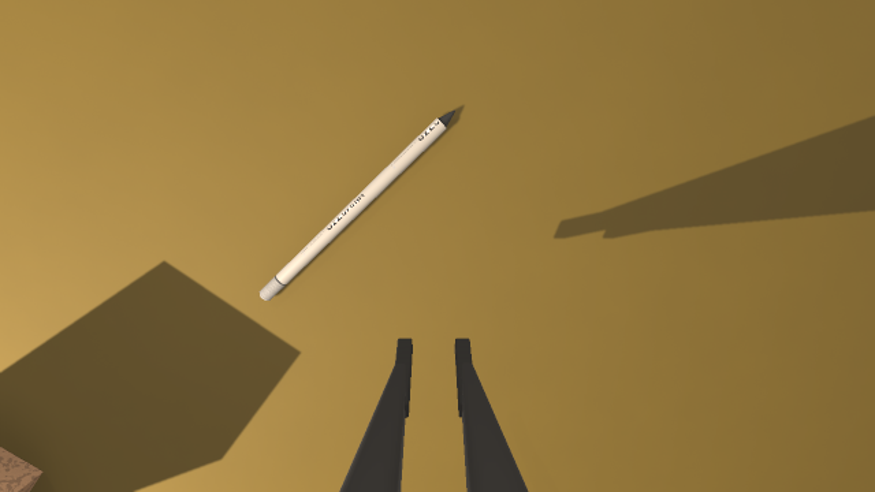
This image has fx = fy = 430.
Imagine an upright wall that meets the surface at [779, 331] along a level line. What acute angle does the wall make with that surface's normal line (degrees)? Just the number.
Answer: 0
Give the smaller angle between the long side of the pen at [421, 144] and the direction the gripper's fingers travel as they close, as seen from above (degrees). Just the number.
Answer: 43
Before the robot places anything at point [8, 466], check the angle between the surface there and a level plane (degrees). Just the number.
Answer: 90
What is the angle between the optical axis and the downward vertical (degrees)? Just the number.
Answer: 11
